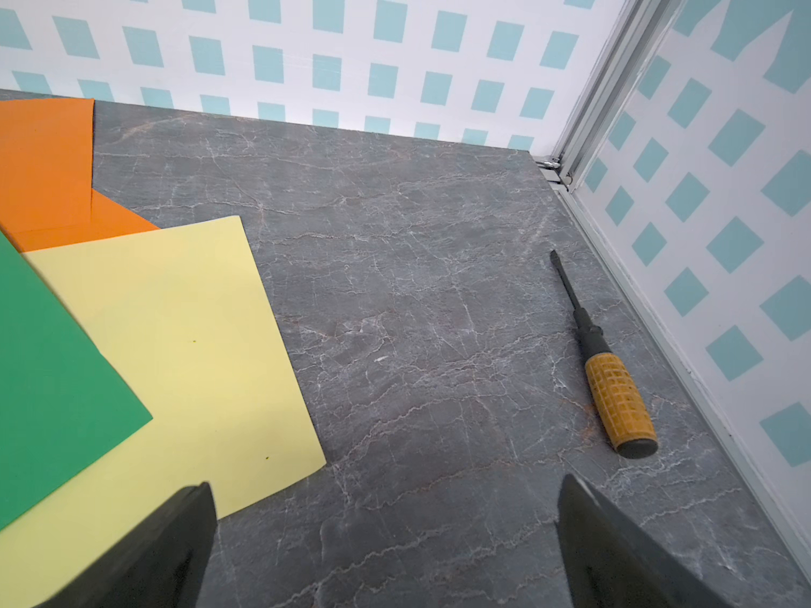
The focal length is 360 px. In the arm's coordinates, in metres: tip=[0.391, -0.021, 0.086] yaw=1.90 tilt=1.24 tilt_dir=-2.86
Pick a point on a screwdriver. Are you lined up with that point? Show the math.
Screwdriver: pixel (607, 367)
Where the gripper would land if lowered straight down: (355, 578)
Offset right in the picture ≈ 0.148 m
Offset up in the picture ≈ 0.102 m
Picture right, in the arm's axes = (cos(yaw), sin(yaw)) = (cos(1.90), sin(1.90)) = (-0.323, 0.946)
Picture up, in the arm's axes = (-sin(yaw), cos(yaw)) = (-0.946, -0.323)
Move = offset right × picture right + offset up × picture up = 0.148 × (-0.323, 0.946) + 0.102 × (-0.946, -0.323) = (-0.144, 0.107) m
Goal = tip + move = (0.391, -0.021) + (-0.144, 0.107) = (0.247, 0.086) m
Length of the move = √((-0.144)² + 0.107²) = 0.179 m
Lined up (within 0.02 m)? 0.179 ≥ 0.02, so no
